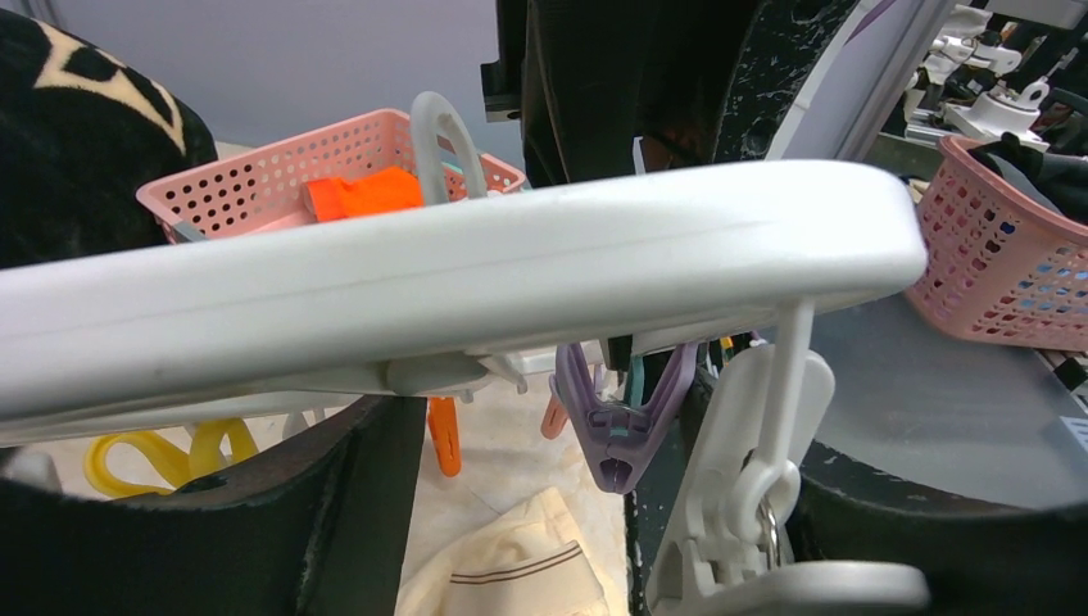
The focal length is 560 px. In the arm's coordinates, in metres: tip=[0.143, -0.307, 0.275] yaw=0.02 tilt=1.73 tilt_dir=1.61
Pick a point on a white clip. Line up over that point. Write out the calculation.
White clip: at (715, 576)
Where the gripper would land: below the picture
Error right in the picture: about 0.022 m
Error up in the picture: about -0.063 m (measured parallel to the ground, though from here the point appears above the landing spot)
Picture right, in the arm's axes = (cos(yaw), sin(yaw)) = (cos(0.02), sin(0.02)) = (1.000, 0.020)
Picture up, in the arm's axes = (-sin(yaw), cos(yaw)) = (-0.020, 1.000)
Move = error right * picture right + error up * picture up = 0.022 * (1.000, 0.020) + (-0.063) * (-0.020, 1.000) = (0.023, -0.063) m
Target = tip + move = (0.143, -0.307) + (0.023, -0.063) = (0.166, -0.370) m
Distance to move = sqrt(0.023^2 + (-0.063)^2) = 0.067 m
Lined up to begin with (within 0.02 m)? 0.067 >= 0.02, so no
